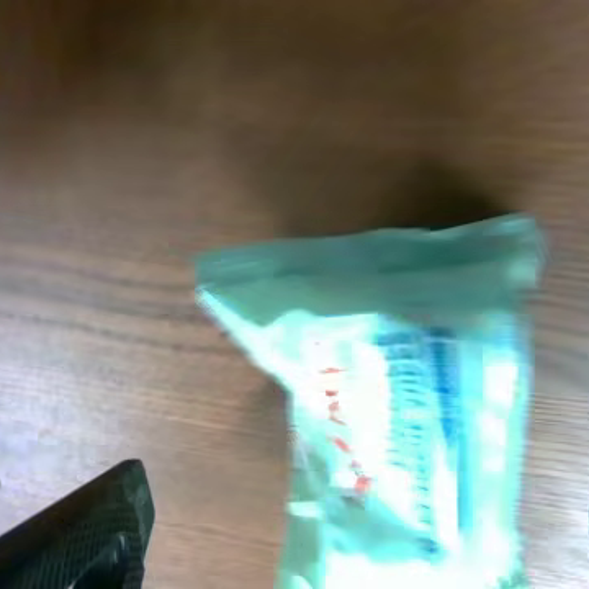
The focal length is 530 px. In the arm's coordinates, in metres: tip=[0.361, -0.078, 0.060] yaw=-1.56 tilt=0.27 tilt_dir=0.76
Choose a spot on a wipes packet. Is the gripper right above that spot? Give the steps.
Wipes packet: pixel (372, 316)
Where the gripper would land: (393, 423)
Error right in the picture ≈ -0.005 m
Error up in the picture ≈ 0.024 m
Picture right, in the arm's axes = (cos(yaw), sin(yaw)) = (cos(-1.56), sin(-1.56)) = (0.011, -1.000)
Picture up, in the arm's axes = (-sin(yaw), cos(yaw)) = (1.000, 0.011)
Move = error right × picture right + error up × picture up = -0.005 × (0.011, -1.000) + 0.024 × (1.000, 0.011) = (0.024, 0.005) m
Goal = tip + move = (0.361, -0.078) + (0.024, 0.005) = (0.385, -0.073) m
Distance to move = √(0.024² + 0.005²) = 0.025 m
Lined up (within 0.02 m)? 0.025 ≥ 0.02, so no
